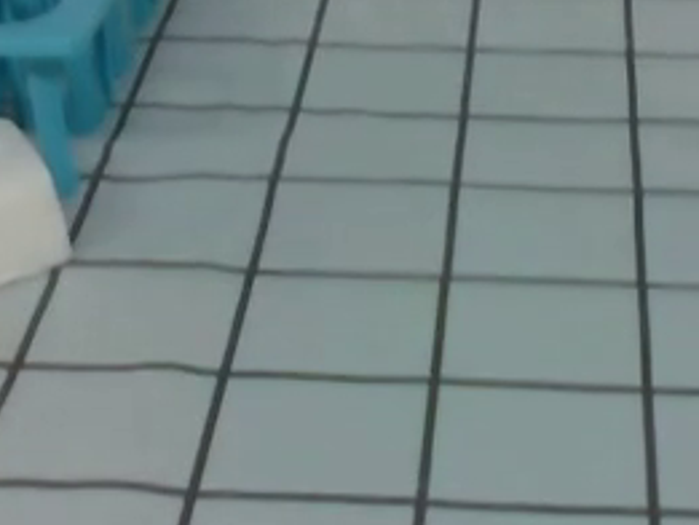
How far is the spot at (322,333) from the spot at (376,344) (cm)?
Approx. 1.1 cm
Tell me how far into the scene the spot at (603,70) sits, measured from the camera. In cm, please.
Approx. 40.8 cm
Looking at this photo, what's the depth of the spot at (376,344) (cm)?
Approx. 32.3 cm
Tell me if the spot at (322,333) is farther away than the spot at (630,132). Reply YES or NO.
NO
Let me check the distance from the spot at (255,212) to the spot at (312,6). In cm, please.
Approx. 9.6 cm
